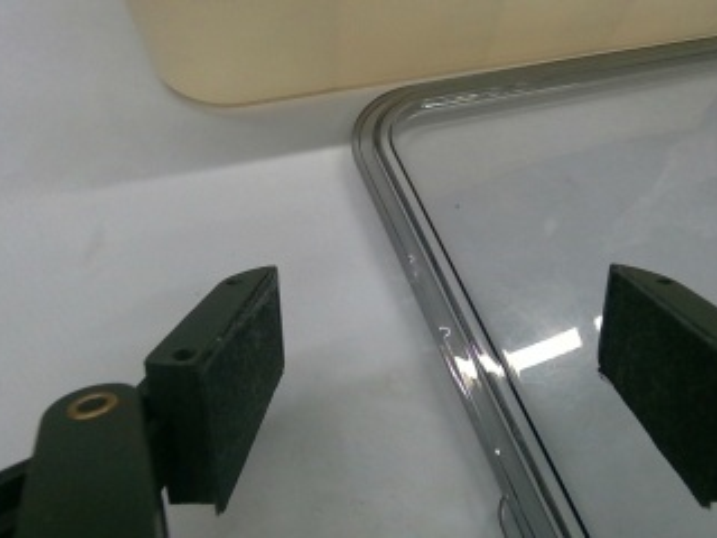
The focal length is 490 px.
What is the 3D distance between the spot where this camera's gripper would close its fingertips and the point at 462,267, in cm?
2.9

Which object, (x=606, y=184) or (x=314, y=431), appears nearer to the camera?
(x=314, y=431)

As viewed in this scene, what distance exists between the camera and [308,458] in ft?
0.358

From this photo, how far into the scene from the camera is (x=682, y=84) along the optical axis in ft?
0.617

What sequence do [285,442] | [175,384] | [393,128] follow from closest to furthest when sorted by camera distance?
[175,384], [285,442], [393,128]

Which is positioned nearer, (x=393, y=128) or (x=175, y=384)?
(x=175, y=384)

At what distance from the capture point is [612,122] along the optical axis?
0.173 meters

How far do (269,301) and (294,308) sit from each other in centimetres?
4.1

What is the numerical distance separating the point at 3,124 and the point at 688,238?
0.715 ft

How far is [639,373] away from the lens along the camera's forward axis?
0.075m

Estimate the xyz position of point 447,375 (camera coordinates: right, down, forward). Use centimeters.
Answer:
(2.2, 2.7, 12.0)

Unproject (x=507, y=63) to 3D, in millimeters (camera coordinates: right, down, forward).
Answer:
(57, -78, 182)

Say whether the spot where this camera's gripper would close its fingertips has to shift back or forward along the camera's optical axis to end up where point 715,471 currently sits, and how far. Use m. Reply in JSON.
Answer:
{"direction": "back", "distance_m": 0.053}

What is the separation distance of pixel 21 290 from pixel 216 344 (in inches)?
3.46

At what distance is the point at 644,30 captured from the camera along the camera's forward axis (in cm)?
18.7

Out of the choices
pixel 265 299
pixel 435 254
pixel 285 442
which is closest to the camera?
pixel 265 299

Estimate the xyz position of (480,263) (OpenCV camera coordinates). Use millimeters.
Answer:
(35, -2, 138)

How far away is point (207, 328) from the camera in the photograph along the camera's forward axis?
7.4 cm

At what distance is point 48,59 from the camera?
17.5 cm

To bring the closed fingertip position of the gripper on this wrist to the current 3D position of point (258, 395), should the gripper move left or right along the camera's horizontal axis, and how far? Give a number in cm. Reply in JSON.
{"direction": "left", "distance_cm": 3.4}

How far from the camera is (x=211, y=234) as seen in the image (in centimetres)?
14.0

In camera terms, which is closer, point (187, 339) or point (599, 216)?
point (187, 339)

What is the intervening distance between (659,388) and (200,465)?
0.067m

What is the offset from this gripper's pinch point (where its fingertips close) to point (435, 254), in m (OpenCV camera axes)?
(0.005, -0.012, 0.027)

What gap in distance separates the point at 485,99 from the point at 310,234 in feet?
0.284

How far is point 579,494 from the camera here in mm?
107

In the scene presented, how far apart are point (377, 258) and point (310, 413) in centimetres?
4.6
